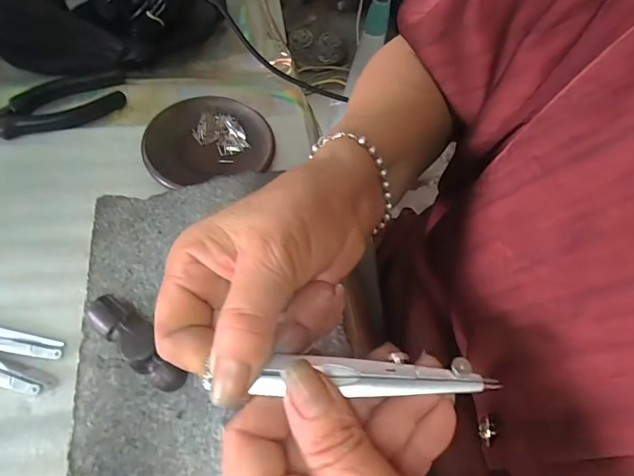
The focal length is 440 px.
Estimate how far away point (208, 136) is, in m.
0.39
